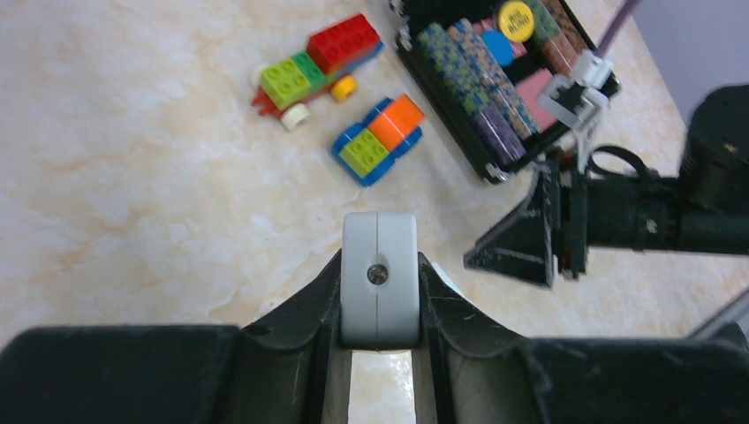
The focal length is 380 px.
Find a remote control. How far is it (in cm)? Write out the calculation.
Pixel: (379, 309)
Opposite edges: (380, 212), (380, 350)
Apparent span = 350 − 212 = 138 px
Actual span ≈ 3.4 cm
Distance from the camera = focal length × actual span ÷ apparent span = 380 × 3.4 ÷ 138 = 9.4 cm
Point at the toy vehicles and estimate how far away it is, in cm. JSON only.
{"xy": [344, 62], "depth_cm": 34.8}
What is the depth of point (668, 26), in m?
0.70
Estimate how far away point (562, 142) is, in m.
0.50
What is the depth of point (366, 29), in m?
0.35
